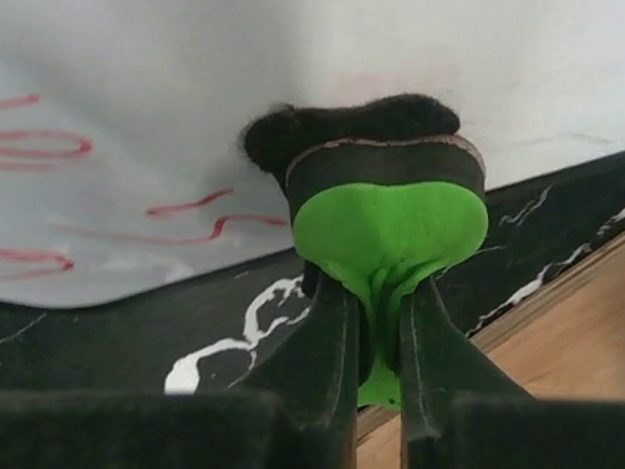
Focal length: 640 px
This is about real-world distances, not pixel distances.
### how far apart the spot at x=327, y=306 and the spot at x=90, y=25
11.1 centimetres

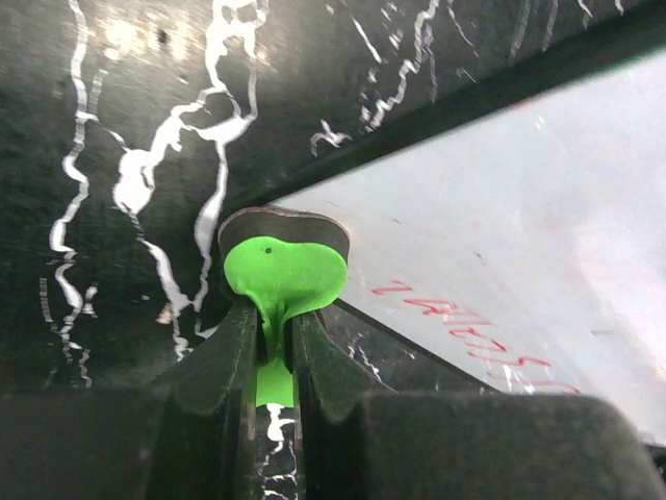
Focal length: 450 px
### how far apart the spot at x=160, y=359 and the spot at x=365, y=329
9.2 centimetres

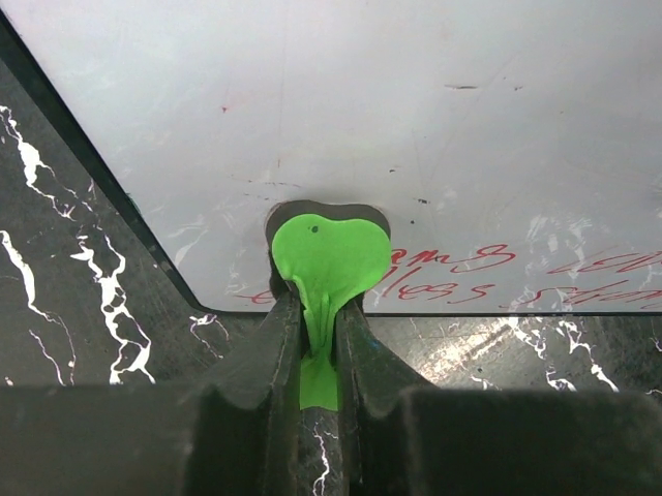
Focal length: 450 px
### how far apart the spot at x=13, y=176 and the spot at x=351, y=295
25.5 centimetres

